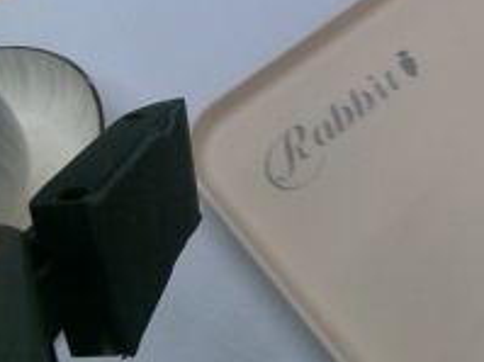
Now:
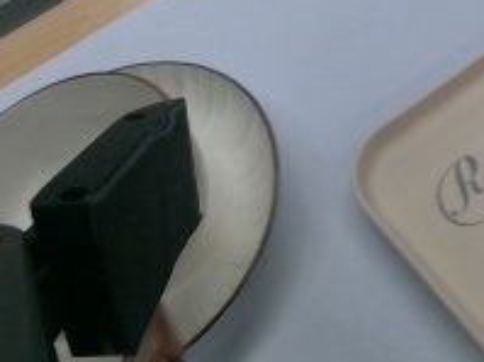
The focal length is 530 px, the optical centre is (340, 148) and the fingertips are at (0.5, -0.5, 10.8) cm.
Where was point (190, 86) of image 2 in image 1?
[33, 71]
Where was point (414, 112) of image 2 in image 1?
[249, 86]
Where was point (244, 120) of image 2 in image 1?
[82, 102]
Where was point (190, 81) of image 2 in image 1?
[33, 66]
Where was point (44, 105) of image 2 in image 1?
out of view
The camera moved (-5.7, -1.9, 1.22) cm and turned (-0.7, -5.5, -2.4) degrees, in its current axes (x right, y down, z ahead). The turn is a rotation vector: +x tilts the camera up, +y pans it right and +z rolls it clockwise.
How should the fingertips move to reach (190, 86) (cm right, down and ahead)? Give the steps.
Match in image 1: (33, 71)
Lens distortion: small
Corrected for the turn = (33, 71) rotated by (0.7, 5.5, 2.4) degrees = (100, 57)
Parallax in x = 100 - 190 = -90 px
Pixels from centre = 100 - 340 = -240 px
Depth = (focal length * move right - pixels from centre * move ahead) / parallax = (530 * (-5.7) - (-240) * 1.22) / (-90) = (-3021 - (-292.8)) / (-90) = -2728.2 / (-90) = 30.3 cm
Right of the camera = (x - centre x) * depth / focal length = (190 - 340) * 30.3 / 530 = -8.6 cm
Down from the camera = (y - centre y) * depth / focal length = (86 - 148) * 30.3 / 530 = -3.5 cm
Offset = (right, down, depth) - fingertips = (-8.6, -3.5, 30.3) - (0.5, -0.5, 10.8) = (-9.1, -3.0, 19.5) cm
Is that point where the fingertips would close? no
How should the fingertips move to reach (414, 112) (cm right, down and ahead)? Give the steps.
Match in image 1: (249, 86)
Lens distortion: small
Corrected for the turn = (249, 86) rotated by (0.7, 5.5, 2.4) degrees = (303, 78)
Parallax in x = 303 - 414 = -111 px
Pixels from centre = 303 - 340 = -37 px
Depth = (focal length * move right - pixels from centre * move ahead) / parallax = (530 * (-5.7) - (-37) * 1.22) / (-111) = (-3021 - (-45.14)) / (-111) = -2975.86 / (-111) = 26.8 cm
Right of the camera = (x - centre x) * depth / focal length = (414 - 340) * 26.8 / 530 = 3.7 cm
Down from the camera = (y - centre y) * depth / focal length = (112 - 148) * 26.8 / 530 = -1.8 cm
Offset = (right, down, depth) - fingertips = (3.7, -1.8, 26.8) - (0.5, -0.5, 10.8) = (3.2, -1.3, 16.0) cm
Is that point where the fingertips would close? no
